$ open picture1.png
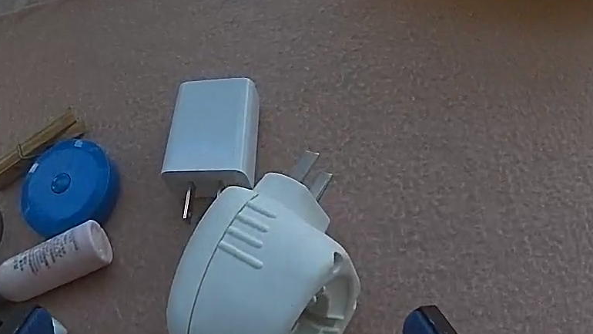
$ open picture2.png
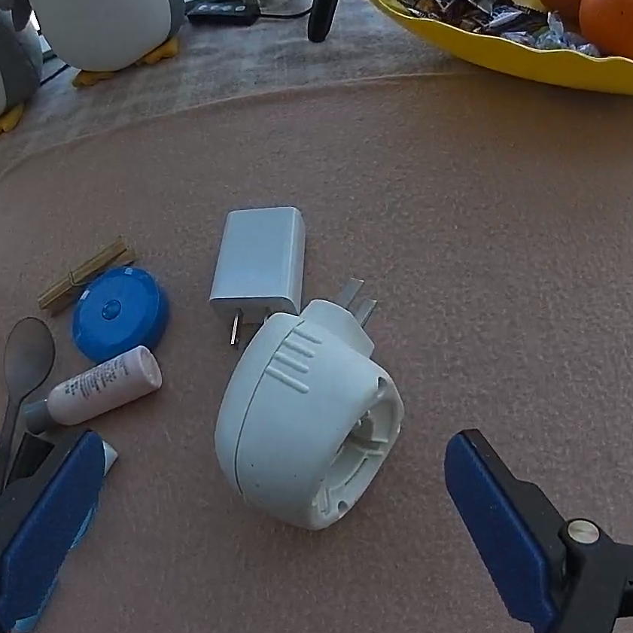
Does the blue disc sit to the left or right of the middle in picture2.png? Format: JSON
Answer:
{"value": "left"}
